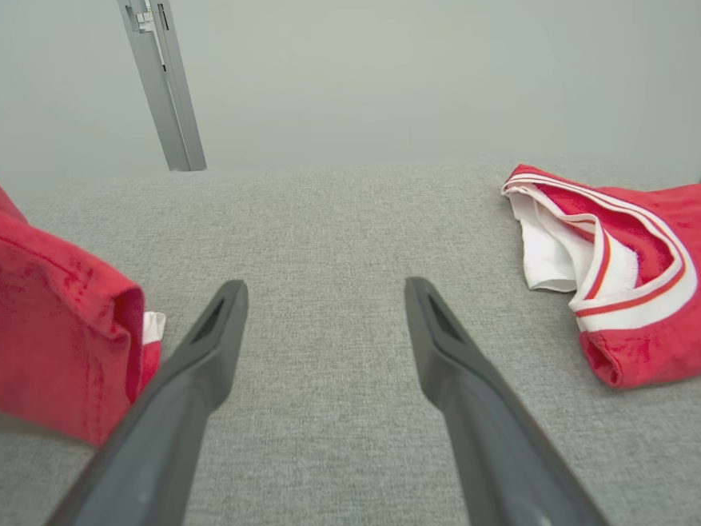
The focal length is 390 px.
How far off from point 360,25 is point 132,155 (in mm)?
454

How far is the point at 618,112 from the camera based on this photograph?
692mm

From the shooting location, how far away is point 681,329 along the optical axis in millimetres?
194

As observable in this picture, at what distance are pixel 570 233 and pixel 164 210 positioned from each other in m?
0.299

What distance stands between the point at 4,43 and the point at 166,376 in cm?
80.3

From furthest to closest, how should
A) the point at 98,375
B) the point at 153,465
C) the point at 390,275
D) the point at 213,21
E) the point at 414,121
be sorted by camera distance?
the point at 414,121 > the point at 213,21 > the point at 390,275 > the point at 98,375 > the point at 153,465

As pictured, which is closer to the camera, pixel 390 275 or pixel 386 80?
pixel 390 275

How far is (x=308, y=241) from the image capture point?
27.8 cm

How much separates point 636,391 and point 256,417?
17.5 centimetres

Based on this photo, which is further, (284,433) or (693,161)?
(693,161)

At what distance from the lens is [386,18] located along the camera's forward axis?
0.584 meters

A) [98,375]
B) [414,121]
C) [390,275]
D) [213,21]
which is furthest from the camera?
[414,121]

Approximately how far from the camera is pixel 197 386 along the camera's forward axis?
0.075 m

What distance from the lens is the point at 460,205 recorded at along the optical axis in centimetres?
32.4

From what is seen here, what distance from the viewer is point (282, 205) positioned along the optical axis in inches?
12.70

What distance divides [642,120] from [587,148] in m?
0.092

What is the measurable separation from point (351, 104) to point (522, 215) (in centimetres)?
44.3

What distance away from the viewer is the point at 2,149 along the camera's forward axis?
0.661m

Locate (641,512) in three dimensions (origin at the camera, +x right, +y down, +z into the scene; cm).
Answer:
(10.9, 9.3, 15.4)

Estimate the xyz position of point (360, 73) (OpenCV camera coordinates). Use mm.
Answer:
(15, -301, 628)

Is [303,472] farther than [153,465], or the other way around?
[303,472]

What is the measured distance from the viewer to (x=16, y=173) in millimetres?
688

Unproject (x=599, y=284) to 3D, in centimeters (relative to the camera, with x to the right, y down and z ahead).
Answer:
(12.3, 1.1, 20.7)
